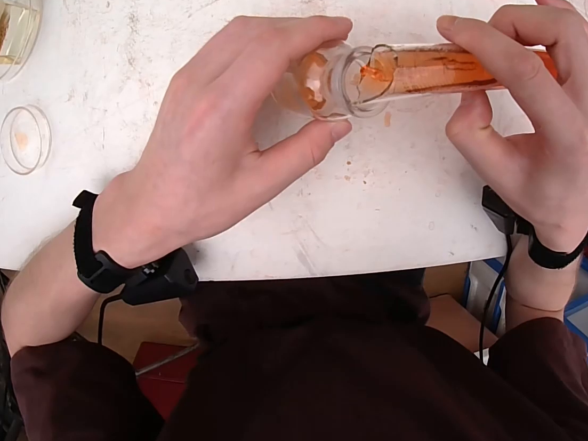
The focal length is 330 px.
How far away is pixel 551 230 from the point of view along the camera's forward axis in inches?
6.51

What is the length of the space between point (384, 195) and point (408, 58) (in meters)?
0.144

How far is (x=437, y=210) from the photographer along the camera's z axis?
27.6 centimetres

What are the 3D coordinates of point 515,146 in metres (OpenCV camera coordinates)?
(0.119, -0.039, 0.143)

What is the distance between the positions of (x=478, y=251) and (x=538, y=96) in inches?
9.06

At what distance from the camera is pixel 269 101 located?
0.230 meters

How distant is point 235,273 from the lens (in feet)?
0.923

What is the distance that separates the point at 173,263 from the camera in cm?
23.3

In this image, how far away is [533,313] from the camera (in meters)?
0.295

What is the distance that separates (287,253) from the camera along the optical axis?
27.7cm

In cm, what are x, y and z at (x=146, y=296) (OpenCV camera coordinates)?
(-12.0, 6.2, 24.0)

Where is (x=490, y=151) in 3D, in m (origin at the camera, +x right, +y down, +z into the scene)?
(0.102, -0.035, 0.146)

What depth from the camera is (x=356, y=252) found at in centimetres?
28.4

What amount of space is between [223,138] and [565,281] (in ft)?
1.066

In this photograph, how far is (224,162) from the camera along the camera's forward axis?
16.0 centimetres
